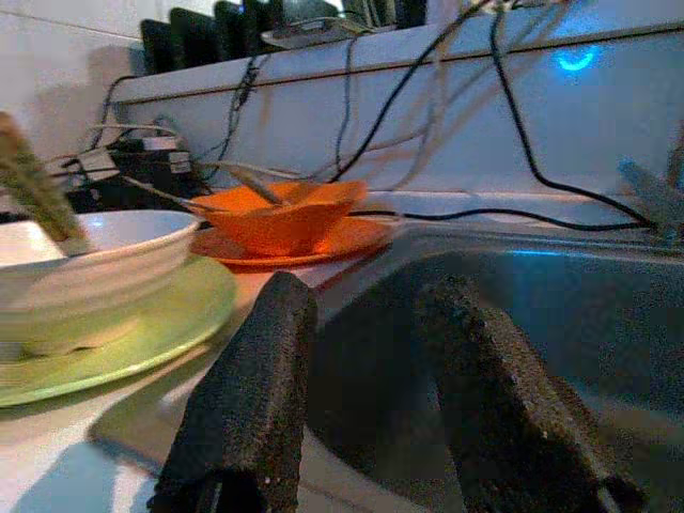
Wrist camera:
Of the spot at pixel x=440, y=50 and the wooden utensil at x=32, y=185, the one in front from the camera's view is the wooden utensil at x=32, y=185.
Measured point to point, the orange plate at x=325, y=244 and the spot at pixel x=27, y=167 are 12.1 in apart.
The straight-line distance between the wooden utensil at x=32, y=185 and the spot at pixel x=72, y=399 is 4.1 in.
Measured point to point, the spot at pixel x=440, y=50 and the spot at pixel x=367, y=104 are 4.6 in apart.
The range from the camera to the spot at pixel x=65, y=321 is 8.5 in.
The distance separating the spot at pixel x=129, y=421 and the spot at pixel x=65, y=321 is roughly 2.6 in.
